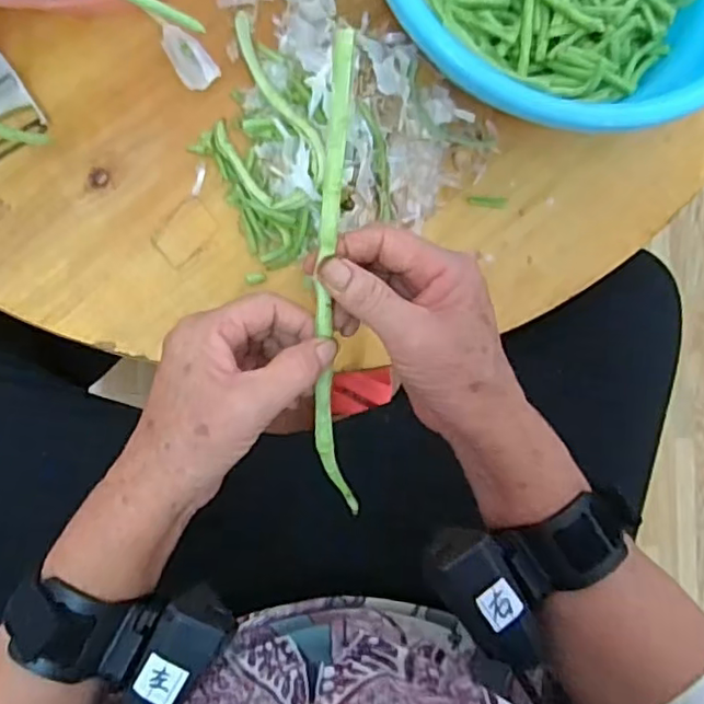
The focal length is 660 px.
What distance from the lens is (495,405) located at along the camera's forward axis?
0.310m

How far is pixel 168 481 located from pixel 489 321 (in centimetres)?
16.4

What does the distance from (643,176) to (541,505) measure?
31.0 centimetres

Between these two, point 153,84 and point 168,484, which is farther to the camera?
point 153,84

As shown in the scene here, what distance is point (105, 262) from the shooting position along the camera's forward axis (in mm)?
455

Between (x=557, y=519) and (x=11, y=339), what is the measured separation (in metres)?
0.417

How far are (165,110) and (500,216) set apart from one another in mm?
258

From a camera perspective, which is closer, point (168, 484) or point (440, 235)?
point (168, 484)

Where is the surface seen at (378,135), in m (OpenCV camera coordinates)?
(0.017, -0.154, 0.457)

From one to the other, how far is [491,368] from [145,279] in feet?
0.875

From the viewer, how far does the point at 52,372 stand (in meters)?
0.512

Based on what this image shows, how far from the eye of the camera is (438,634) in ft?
1.229

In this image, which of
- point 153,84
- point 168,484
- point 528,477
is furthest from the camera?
point 153,84

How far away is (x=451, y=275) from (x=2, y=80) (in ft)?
1.147

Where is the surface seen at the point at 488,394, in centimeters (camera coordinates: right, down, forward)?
(6.2, 1.8, 30.9)

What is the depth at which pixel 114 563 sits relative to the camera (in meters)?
0.285

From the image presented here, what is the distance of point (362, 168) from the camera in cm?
45.3

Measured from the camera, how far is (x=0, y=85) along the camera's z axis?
17.12 inches

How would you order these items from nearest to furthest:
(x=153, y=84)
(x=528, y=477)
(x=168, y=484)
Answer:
(x=168, y=484) → (x=528, y=477) → (x=153, y=84)

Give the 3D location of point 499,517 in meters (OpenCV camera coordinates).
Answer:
(0.074, 0.082, 0.343)

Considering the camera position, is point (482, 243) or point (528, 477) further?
point (482, 243)

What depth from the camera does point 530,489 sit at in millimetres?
320

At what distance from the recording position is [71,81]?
0.451m
